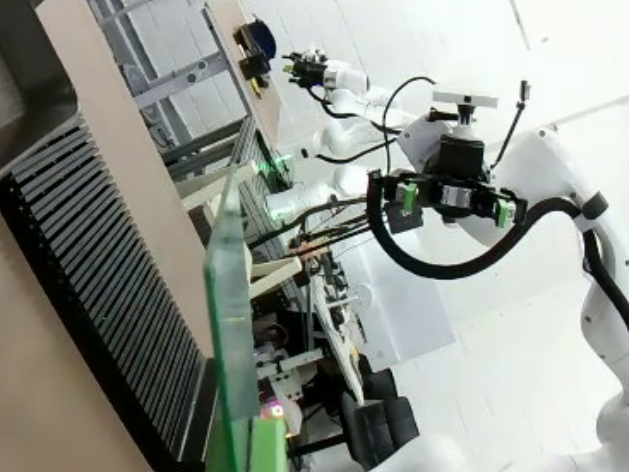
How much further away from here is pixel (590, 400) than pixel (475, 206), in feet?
9.6 feet.
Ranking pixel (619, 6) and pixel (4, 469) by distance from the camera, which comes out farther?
Pixel (619, 6).
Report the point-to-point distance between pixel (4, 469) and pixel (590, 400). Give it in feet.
12.8 feet.
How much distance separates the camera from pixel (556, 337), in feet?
13.9 feet.
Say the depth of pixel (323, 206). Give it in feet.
8.3 feet.
